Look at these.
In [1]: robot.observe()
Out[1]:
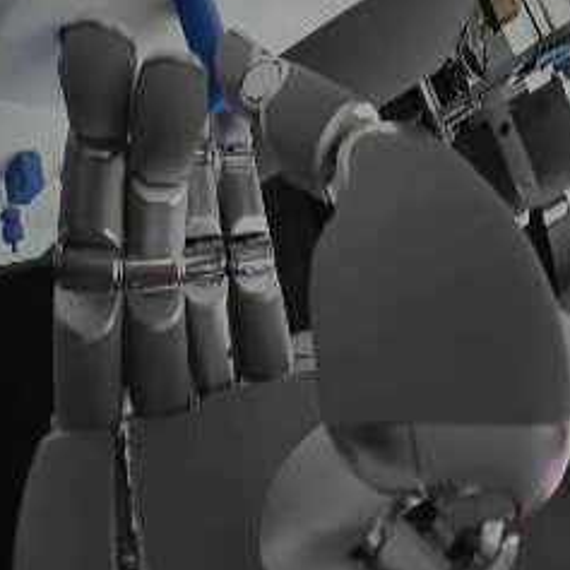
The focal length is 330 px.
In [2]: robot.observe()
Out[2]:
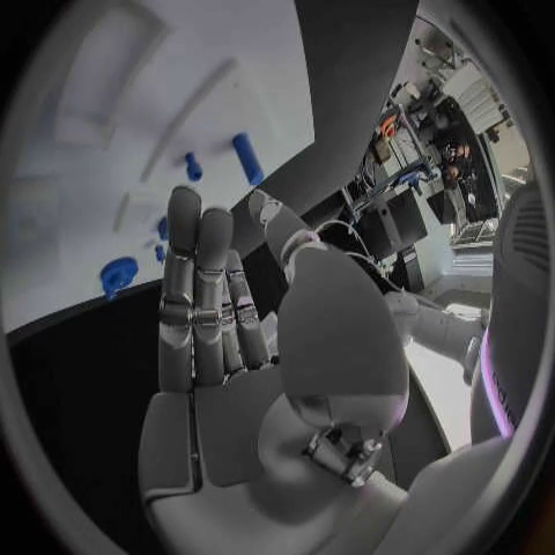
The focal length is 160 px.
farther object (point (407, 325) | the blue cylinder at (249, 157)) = point (407, 325)
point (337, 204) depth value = 118.6 cm
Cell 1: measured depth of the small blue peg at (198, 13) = 9.8 cm
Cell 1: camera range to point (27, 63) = 8.7 cm
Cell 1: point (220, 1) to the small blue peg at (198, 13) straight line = 3.0 cm
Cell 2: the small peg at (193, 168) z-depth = 10.5 cm
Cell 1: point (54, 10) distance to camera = 7.5 cm
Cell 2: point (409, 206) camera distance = 77.6 cm
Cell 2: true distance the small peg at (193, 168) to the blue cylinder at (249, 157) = 4.8 cm
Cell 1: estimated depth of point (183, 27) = 10.1 cm
